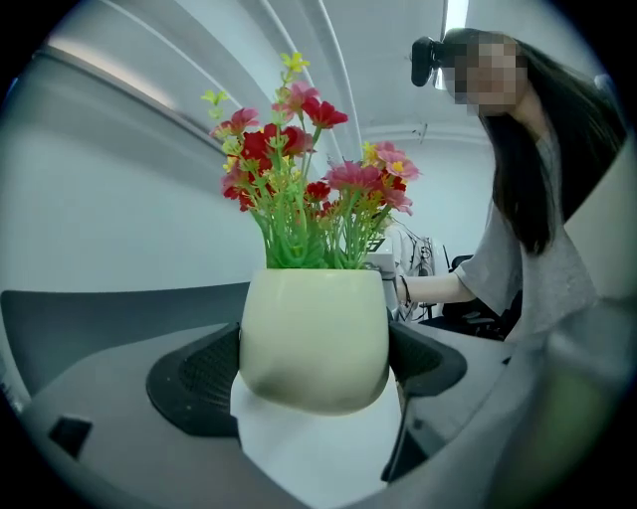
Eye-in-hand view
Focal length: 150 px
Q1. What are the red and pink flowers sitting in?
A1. A pale, cream-coloured pot

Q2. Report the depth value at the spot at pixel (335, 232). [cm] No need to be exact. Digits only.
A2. 8

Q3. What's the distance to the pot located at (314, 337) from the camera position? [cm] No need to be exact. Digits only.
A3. 6

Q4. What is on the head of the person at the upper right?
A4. A black headset-like device

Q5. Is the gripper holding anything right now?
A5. No, the dark gripper fingers don't appear to be holding anything, though the potted flowers are right by them.

